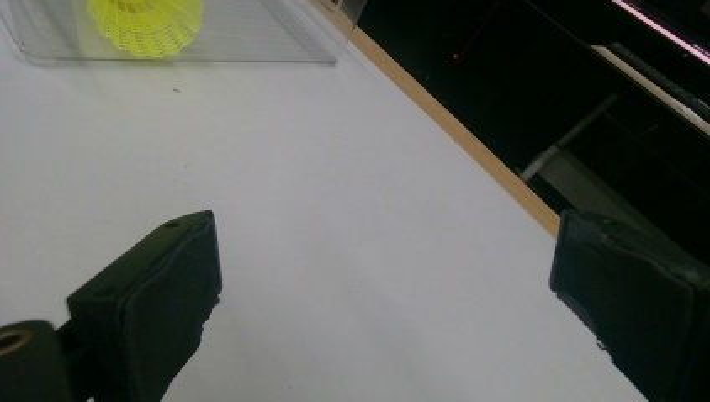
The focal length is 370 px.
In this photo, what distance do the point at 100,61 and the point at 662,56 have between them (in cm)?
161.7

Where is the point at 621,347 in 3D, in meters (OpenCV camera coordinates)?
(0.052, 0.029, 0.071)

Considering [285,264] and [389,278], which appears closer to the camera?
[285,264]

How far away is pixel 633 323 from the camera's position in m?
0.068

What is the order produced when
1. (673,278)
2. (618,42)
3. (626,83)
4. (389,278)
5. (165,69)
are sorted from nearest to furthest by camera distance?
(673,278) → (389,278) → (165,69) → (626,83) → (618,42)

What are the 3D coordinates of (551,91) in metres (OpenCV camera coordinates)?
(0.759, -0.423, 1.408)

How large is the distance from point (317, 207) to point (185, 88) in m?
0.125

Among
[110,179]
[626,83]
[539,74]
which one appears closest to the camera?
[110,179]

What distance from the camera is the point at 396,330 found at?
20.3cm

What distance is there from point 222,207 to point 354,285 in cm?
8.6

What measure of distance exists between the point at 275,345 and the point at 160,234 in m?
0.108

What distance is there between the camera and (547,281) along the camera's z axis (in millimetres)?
302

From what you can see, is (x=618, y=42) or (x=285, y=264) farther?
(x=618, y=42)

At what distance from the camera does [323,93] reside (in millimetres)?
331

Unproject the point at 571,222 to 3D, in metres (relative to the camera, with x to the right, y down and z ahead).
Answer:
(0.050, 0.005, 0.084)

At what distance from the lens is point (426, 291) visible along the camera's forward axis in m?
0.233

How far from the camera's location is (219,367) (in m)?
0.151

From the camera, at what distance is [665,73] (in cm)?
124.9

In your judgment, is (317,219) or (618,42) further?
(618,42)

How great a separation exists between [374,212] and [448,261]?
2.49 inches

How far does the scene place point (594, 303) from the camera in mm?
77

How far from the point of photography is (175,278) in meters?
0.070

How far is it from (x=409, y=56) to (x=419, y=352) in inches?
57.43
